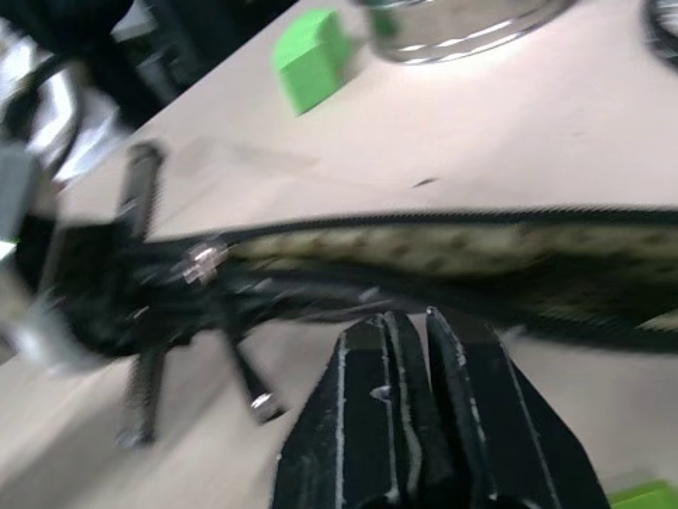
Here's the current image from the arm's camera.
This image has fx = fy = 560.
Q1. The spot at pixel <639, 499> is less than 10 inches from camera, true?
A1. yes

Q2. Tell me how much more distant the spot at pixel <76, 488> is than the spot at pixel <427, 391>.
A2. Depth difference is 9.0 inches.

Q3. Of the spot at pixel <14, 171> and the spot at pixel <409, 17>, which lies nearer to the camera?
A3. The spot at pixel <14, 171> is nearer the lens.

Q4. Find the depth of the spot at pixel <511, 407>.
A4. It's about 2.6 inches away.

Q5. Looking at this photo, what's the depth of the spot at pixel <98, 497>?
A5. Close to 11.3 inches.

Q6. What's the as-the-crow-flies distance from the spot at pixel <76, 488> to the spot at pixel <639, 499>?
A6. They're about 10.9 inches apart.

